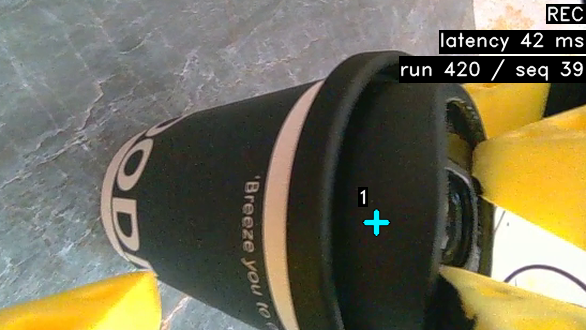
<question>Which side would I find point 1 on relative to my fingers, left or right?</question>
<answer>Right.</answer>
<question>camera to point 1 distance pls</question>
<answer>About 8.2 centimeters.</answer>
